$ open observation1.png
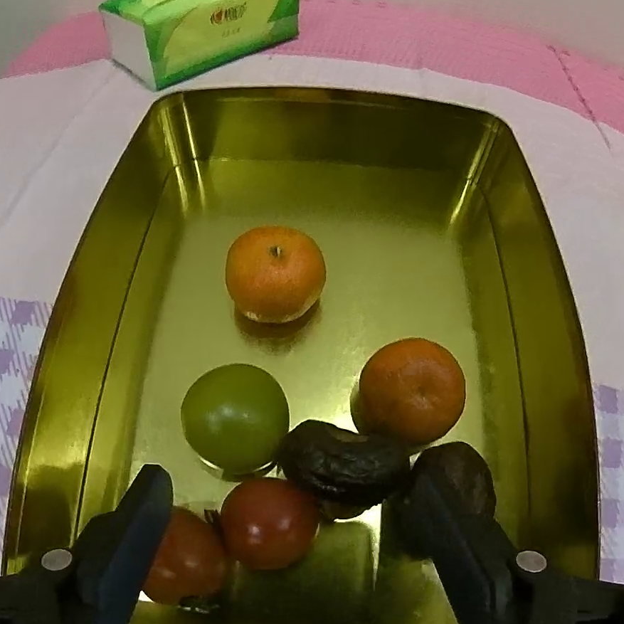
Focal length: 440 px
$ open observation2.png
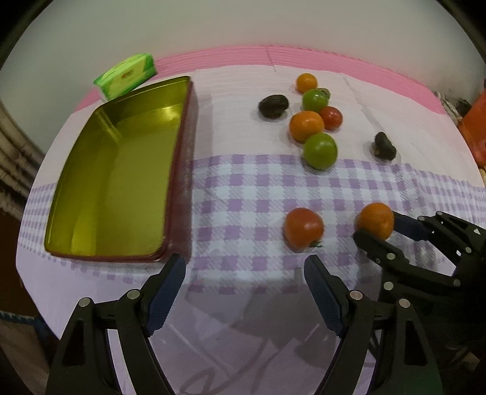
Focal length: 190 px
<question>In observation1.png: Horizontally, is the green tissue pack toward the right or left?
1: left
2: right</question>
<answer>1</answer>
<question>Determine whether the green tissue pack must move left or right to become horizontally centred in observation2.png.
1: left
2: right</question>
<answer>2</answer>
